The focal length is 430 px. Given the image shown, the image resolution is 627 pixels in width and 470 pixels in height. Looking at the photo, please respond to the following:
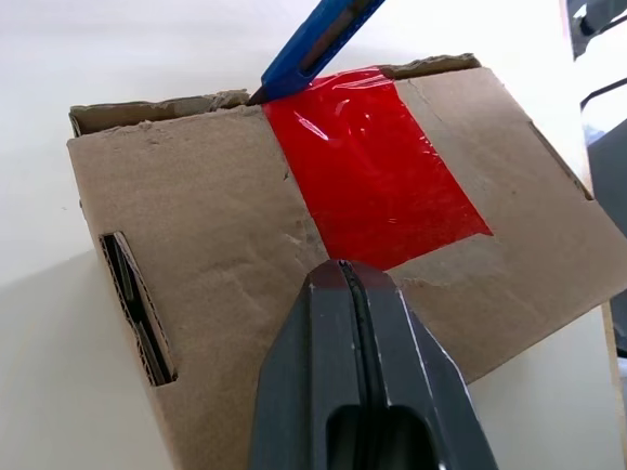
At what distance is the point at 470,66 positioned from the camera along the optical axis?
16.4cm

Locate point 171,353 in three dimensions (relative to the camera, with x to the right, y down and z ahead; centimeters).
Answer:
(-2.9, 2.4, 8.6)

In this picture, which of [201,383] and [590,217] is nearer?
[201,383]

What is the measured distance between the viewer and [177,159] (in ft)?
0.361

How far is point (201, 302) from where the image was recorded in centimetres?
9.3

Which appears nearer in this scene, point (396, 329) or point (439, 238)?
point (396, 329)

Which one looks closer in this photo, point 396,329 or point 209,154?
point 396,329

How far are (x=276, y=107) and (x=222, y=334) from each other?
71mm

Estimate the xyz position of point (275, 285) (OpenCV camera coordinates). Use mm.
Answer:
(-9, 12, 100)

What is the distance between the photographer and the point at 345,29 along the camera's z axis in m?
0.132

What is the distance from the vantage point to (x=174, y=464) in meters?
0.075

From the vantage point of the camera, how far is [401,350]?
0.209ft

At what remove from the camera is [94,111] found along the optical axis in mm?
111

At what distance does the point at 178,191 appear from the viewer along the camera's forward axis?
0.105m

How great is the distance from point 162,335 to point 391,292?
0.047 m

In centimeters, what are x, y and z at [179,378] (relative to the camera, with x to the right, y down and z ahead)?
(-2.7, 2.9, 8.3)

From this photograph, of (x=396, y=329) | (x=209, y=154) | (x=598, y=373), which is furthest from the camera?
(x=598, y=373)

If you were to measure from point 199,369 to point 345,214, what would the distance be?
55 millimetres

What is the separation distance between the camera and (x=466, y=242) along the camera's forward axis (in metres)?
0.121

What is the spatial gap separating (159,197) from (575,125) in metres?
0.241

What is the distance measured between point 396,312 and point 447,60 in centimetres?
12.2

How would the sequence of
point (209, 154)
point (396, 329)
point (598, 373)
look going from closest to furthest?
point (396, 329) < point (209, 154) < point (598, 373)
